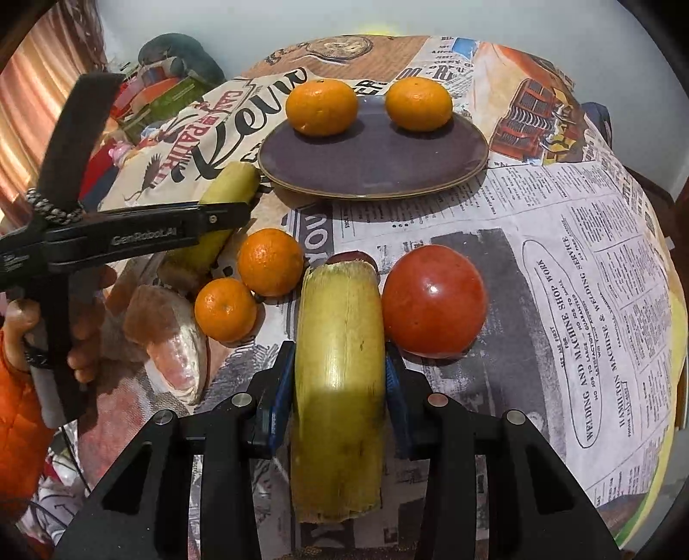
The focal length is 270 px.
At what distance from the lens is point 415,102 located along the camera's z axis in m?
0.181

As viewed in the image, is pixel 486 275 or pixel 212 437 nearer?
pixel 212 437

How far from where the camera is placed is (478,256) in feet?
0.462

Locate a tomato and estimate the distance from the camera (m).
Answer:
(433,302), 0.095 m

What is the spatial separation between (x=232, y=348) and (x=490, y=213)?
0.183 metres

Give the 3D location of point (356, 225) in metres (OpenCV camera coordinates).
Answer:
(0.012, -0.038, 0.165)

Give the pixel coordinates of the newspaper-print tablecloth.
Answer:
[581,280]

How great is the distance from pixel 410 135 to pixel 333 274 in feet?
0.589

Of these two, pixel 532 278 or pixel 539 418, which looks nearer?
pixel 539 418

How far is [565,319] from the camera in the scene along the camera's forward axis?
108 millimetres

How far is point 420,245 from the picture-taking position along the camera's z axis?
0.150 m

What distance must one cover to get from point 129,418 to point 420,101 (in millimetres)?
318

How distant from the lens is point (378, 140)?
0.210 meters

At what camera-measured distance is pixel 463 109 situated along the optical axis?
0.710 feet

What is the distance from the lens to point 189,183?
250 millimetres

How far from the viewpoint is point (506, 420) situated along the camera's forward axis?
62 mm

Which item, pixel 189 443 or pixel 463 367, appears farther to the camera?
pixel 463 367

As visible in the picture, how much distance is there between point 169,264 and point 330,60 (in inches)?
17.49

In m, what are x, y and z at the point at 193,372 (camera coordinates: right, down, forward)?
(-0.075, 0.046, 0.119)
